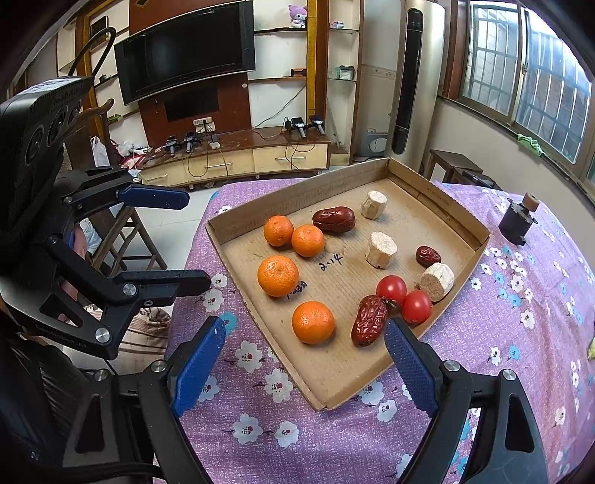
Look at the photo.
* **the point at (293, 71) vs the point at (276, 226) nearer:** The point at (276, 226)
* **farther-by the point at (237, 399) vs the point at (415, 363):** 7.2 cm
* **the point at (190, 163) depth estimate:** 152.4 cm
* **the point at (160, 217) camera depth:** 147.4 cm
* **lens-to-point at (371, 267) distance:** 23.4 cm
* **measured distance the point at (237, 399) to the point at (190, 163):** 181.2 cm
